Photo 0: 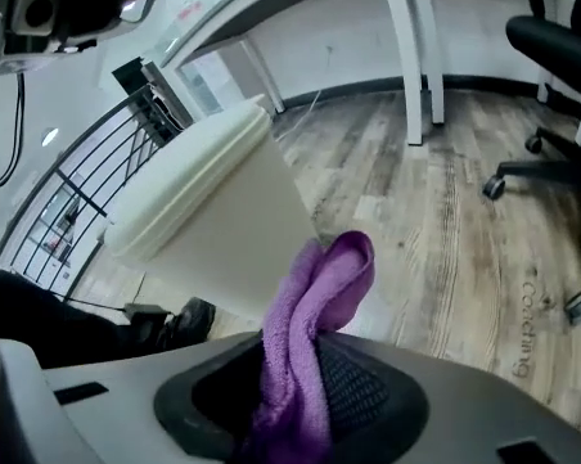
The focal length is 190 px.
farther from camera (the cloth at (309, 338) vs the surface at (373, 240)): surface at (373, 240)
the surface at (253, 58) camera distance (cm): 124
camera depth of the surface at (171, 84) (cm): 206
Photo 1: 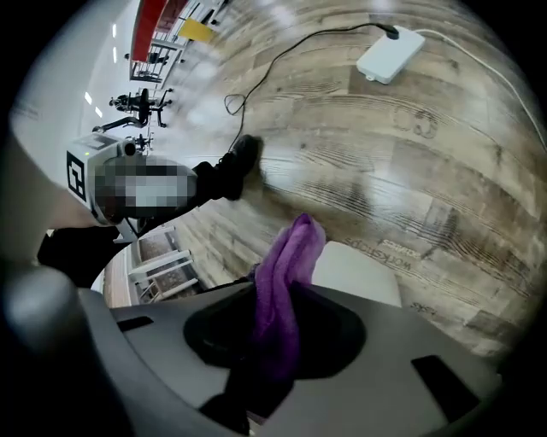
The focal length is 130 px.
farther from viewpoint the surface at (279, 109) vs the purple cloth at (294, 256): surface at (279, 109)
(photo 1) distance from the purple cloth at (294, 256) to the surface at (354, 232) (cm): 27
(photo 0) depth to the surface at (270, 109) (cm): 155
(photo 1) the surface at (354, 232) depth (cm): 30
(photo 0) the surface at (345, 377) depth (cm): 7
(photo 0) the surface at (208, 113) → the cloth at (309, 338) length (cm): 135
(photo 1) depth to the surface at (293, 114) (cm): 32
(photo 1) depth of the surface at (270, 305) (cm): 8
